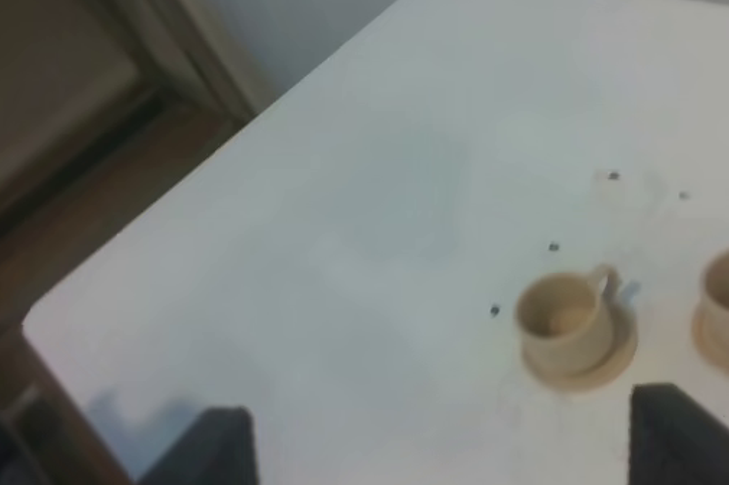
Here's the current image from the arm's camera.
### Would lifting the handle at <604, 273> straight up in the picture leave it on the left side of the image?
A: yes
B: no
B

### Imagine wiping the image blank with a sideways stroke beginning at the left border. Does the cup at <565, 324> vanish ahead of the centre point?
A: no
B: yes
A

### Is the cup at <565, 324> lost if only the left half of the frame is kept?
A: yes
B: no
A

### Cropping away the half of the image with the handle at <604, 273>, which half would be kept, left or right?
A: right
B: left
B

